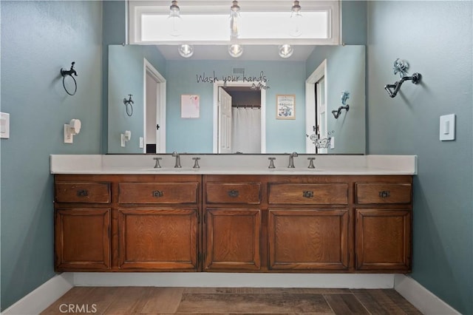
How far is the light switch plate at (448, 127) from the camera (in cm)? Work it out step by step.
Edges: (447, 114), (447, 141)
Real span ≈ 13.7 cm
Apparent span = 141 - 114 = 27 px
Focal length ≈ 280 px
Depth = focal length · real span / apparent span = 280 · 13.7 / 27 = 142.1 cm
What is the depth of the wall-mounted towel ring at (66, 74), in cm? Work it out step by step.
Edges: (71, 62), (76, 92)
Real span ≈ 19.5 cm
Apparent span = √((76 - 71)² + (92 - 62)²) = 30 px
Depth = focal length · real span / apparent span = 280 · 19.5 / 30 = 182.0 cm
